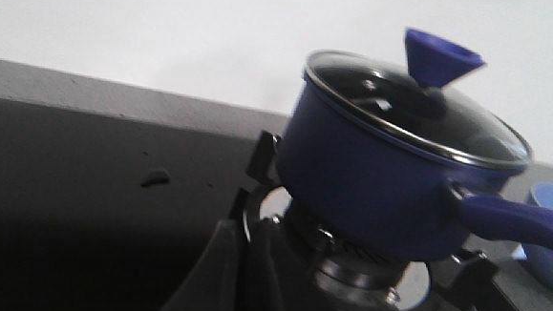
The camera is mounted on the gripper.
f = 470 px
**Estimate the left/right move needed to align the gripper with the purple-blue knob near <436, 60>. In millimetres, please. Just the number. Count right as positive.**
127

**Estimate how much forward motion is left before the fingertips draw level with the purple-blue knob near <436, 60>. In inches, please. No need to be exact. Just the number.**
8

